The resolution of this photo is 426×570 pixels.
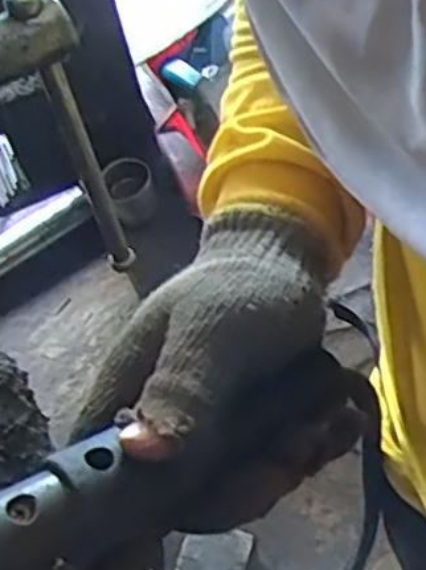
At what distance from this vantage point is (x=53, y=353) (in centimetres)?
147.1

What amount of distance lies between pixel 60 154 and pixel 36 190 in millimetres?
87

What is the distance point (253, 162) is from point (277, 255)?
0.172 ft

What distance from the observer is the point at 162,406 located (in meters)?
0.26

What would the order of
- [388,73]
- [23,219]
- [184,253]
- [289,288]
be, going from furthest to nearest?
[23,219] > [184,253] > [289,288] > [388,73]

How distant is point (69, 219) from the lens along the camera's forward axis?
5.354 feet

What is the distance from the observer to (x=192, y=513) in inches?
10.74

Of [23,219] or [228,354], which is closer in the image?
[228,354]

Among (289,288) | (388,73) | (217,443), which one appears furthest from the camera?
(289,288)

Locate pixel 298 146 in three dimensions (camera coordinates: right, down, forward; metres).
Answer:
(0.038, -0.061, 0.338)

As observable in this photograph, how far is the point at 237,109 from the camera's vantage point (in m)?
0.37

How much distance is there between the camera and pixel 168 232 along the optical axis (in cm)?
134.9

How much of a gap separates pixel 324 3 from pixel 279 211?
100mm

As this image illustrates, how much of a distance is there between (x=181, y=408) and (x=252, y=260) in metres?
0.07

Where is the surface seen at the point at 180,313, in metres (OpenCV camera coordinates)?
(-0.011, 0.010, 0.278)

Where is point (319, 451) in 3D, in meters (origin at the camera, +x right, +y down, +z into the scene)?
(0.039, 0.061, 0.285)

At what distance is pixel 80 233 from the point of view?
5.402 ft

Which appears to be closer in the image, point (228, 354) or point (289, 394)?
point (228, 354)

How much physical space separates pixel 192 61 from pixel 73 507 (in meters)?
1.09

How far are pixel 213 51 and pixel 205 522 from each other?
105.6 centimetres

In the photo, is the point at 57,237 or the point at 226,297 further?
the point at 57,237

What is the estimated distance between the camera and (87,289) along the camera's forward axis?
1556 millimetres

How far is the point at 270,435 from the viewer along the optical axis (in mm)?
292
